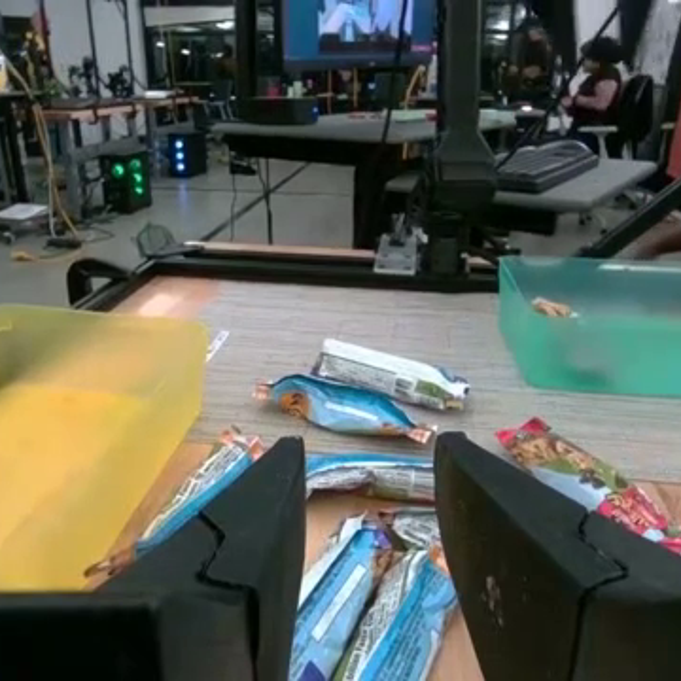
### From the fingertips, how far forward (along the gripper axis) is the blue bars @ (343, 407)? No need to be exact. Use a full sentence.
The forward distance from the fingertips along the gripper's pointing direction to the blue bars @ (343, 407) is 30 centimetres.

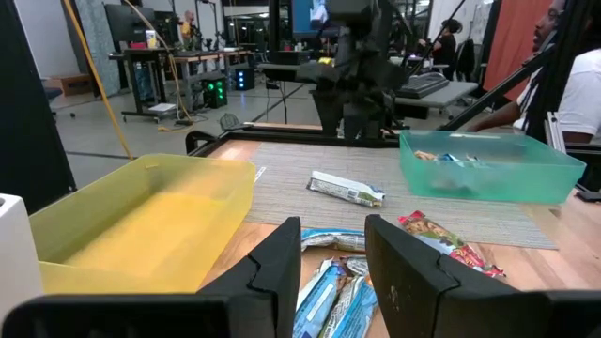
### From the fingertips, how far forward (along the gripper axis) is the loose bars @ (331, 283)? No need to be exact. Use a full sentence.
The forward distance from the fingertips along the gripper's pointing direction to the loose bars @ (331, 283) is 15 centimetres.

